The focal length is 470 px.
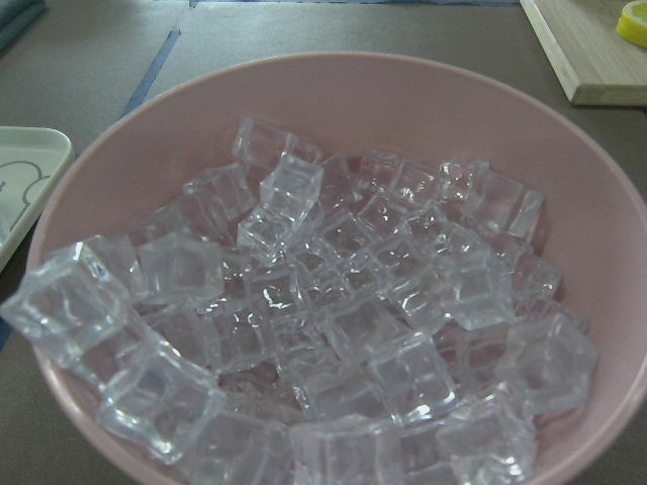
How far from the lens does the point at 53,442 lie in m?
0.20

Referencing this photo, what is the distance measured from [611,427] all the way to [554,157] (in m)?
0.11

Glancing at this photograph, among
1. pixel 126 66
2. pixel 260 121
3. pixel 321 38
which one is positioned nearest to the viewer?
pixel 260 121

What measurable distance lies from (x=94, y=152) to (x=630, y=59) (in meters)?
0.40

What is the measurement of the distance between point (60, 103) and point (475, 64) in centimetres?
34.4

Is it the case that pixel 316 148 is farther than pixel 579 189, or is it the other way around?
pixel 316 148

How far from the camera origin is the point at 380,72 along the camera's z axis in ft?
0.73

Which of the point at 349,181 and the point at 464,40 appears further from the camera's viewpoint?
the point at 464,40

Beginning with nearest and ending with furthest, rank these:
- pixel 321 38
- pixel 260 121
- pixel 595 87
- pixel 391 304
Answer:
pixel 391 304
pixel 260 121
pixel 595 87
pixel 321 38

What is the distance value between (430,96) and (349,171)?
5.3cm

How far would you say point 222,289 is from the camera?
0.605 ft

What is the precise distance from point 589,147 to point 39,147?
1.113 ft

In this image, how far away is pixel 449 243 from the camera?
205 mm

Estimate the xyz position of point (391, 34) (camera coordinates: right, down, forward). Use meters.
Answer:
(0.063, -0.197, 0.439)

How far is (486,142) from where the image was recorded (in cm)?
21.7

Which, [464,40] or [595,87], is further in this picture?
[464,40]

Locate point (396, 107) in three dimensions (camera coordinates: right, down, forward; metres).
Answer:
(0.036, -0.068, 0.232)

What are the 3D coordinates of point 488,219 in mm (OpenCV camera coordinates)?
(73, -11, 210)

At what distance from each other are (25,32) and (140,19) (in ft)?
0.36

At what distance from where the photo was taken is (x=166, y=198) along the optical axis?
21.2 centimetres

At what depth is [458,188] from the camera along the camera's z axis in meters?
0.22

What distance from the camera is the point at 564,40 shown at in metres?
0.40

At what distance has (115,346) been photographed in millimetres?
131
